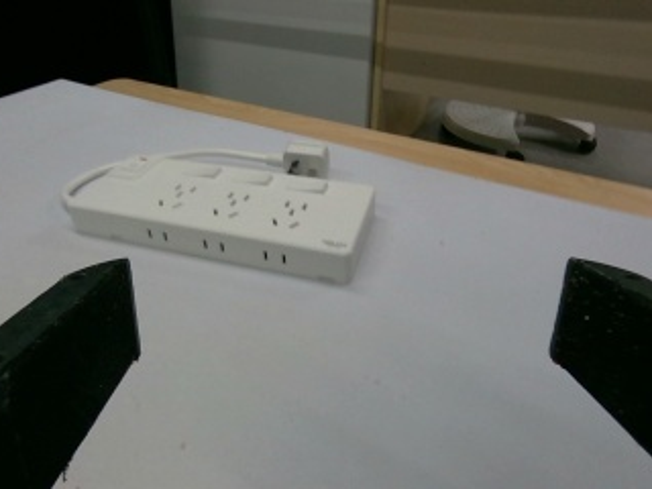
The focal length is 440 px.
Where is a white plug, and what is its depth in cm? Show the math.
Position in the image: (304, 157)
Endpoints: (283, 156), (328, 161)
Apparent span = √((328 - 283)² + (161 - 156)²) = 45 px
True span ≈ 3.7 cm
Distance = focal length × true span / apparent span = 440 × 3.7 / 45 = 36.2 cm
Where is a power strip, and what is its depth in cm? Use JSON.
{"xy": [276, 221], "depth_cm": 29.6}
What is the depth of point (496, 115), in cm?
180.1
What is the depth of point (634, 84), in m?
1.149
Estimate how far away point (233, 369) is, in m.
0.229
